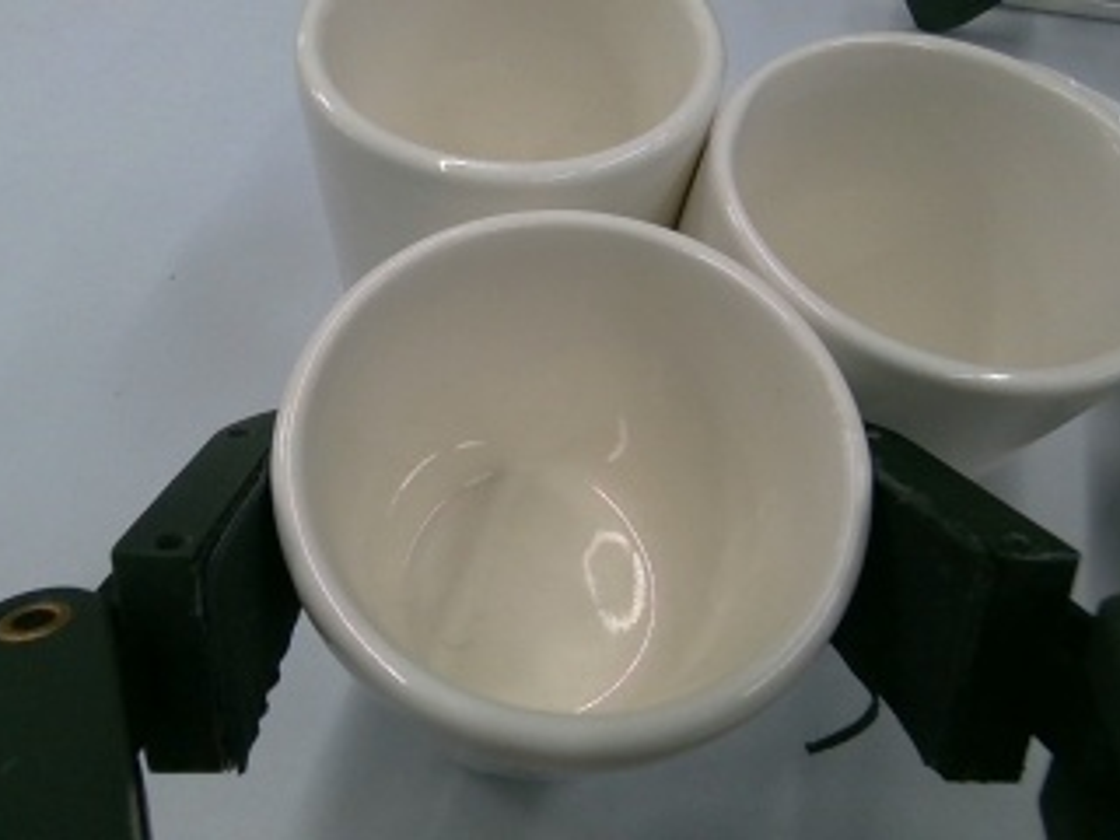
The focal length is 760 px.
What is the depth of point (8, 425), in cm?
15.5
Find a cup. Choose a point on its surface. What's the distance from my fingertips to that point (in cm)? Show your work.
Where the fingertips would meet: at (548, 470), depth ≈ 11.4 cm
Cup: at (495, 106), depth ≈ 14.7 cm
Ahead = object depth − fingertip depth = 14.7 − 11.4 = 3.3 cm
Right of the fingertips ≈ -0.7 cm
Down from the fingertips ≈ -6.8 cm
Straight-line distance = √(ahead² + right² + down²) = √(3.3² + (-0.7)² + (-6.8)²) = 7.6 cm
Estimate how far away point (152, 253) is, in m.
0.177
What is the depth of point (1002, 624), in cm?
6.6
